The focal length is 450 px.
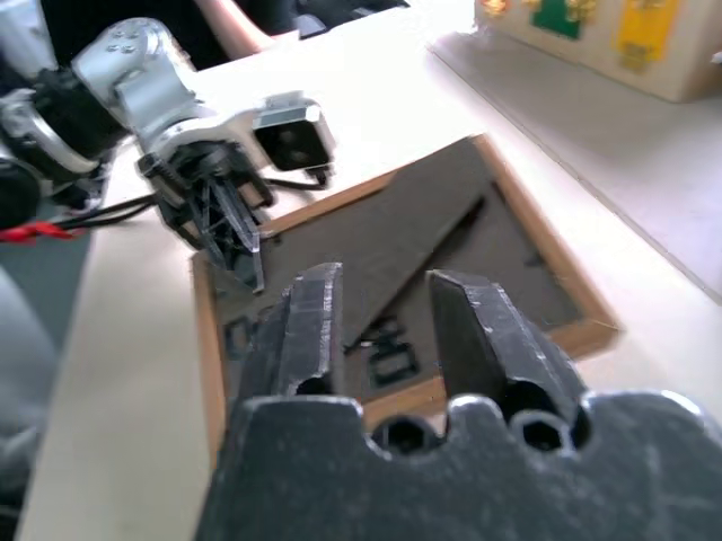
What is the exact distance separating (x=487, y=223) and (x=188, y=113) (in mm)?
189

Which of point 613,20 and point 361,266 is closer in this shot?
point 361,266

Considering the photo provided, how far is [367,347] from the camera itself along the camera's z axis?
0.214 metres

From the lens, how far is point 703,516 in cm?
4.9

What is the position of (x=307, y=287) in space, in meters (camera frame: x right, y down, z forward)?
(-0.009, 0.003, 0.086)

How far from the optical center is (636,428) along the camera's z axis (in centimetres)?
5.7

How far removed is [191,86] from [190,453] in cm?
22.1

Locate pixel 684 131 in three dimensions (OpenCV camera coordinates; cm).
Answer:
(25.4, -10.7, 34.0)

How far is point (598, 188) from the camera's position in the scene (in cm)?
31.6

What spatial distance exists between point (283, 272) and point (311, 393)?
18.7 cm

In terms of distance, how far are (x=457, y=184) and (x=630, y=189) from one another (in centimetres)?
15.1

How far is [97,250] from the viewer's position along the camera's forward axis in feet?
1.297

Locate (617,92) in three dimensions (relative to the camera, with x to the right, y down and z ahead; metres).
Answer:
(0.233, -0.157, 0.390)

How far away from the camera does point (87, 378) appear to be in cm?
29.1

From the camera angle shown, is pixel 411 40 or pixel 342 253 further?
pixel 411 40

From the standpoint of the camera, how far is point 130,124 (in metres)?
0.284

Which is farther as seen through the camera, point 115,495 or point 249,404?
point 115,495

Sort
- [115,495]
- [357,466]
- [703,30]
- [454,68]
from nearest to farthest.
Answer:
[357,466] < [115,495] < [703,30] < [454,68]

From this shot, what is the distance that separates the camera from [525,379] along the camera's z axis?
0.066 m

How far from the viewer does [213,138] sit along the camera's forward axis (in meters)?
0.259

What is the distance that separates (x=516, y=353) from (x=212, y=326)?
8.08 inches

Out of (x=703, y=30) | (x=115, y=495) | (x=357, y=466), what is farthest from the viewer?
(x=703, y=30)

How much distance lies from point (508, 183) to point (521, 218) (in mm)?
25
